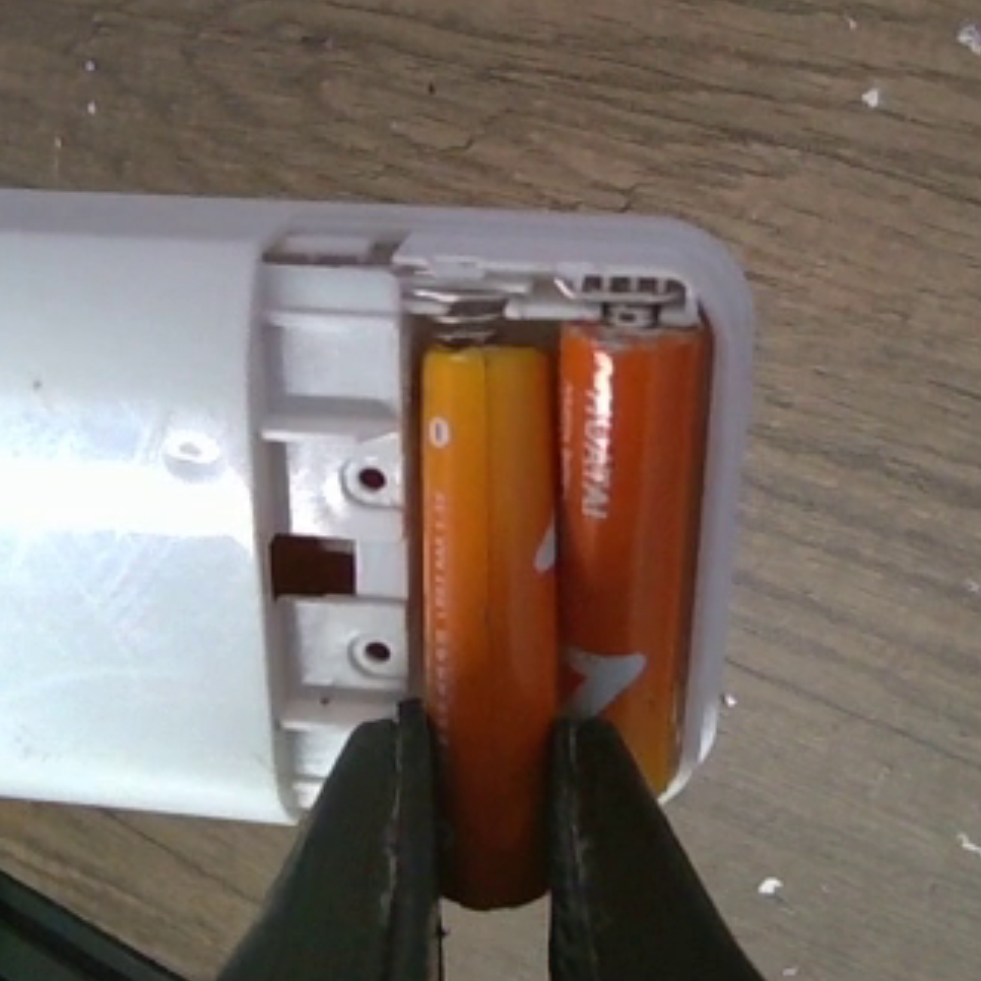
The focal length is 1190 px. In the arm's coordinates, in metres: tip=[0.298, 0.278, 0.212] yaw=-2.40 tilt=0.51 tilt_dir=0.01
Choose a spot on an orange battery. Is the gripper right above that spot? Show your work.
Orange battery: pixel (488, 394)
Where the gripper would land: (546, 791)
Offset right in the picture ≈ -0.001 m
Offset up in the picture ≈ 0.032 m
Picture right, in the arm's axes = (cos(yaw), sin(yaw)) = (cos(-2.40), sin(-2.40)) = (-0.737, -0.675)
Picture up, in the arm's axes = (-sin(yaw), cos(yaw)) = (0.675, -0.737)
Move = offset right · picture right + offset up · picture up = -0.001 · (-0.737, -0.675) + 0.032 · (0.675, -0.737) = (0.022, -0.023) m
Goal = tip + move = (0.298, 0.278) + (0.022, -0.023) = (0.320, 0.255) m
Distance to move = √(0.022² + (-0.023)²) = 0.032 m
Lined up (within 0.02 m)? 0.032 ≥ 0.02, so no
